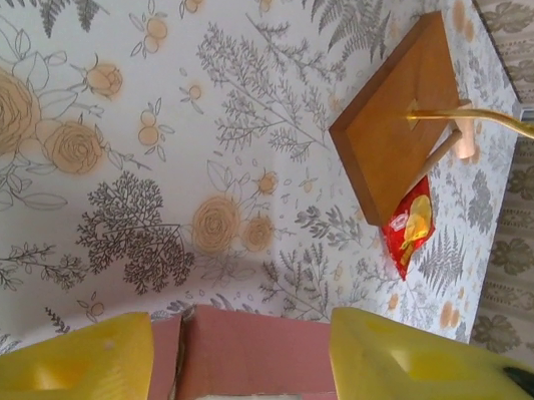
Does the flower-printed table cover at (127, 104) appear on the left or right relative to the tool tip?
left
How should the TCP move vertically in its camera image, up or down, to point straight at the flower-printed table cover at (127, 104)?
up
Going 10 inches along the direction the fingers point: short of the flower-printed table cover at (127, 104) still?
no
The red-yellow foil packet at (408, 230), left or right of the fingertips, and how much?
7 inches to the right
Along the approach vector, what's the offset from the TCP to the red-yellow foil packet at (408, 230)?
about 11 inches
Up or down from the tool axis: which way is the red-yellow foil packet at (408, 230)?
down
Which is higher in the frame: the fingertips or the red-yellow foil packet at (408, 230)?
the red-yellow foil packet at (408, 230)
